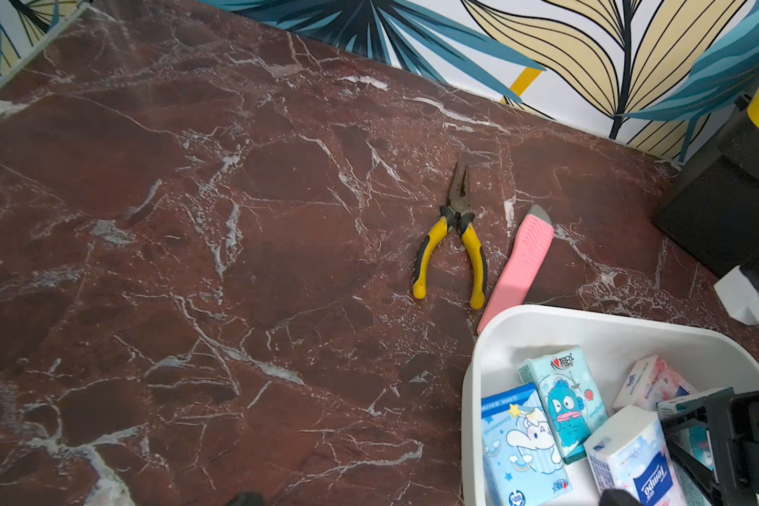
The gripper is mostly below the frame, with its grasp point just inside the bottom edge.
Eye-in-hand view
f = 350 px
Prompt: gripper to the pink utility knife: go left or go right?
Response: Right, as far as I can tell.

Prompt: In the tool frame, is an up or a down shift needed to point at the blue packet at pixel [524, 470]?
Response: Shift down.

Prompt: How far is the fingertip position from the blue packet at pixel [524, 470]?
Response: Around 165 mm, I'd say.

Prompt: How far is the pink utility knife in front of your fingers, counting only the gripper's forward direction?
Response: I'd say 278 mm.

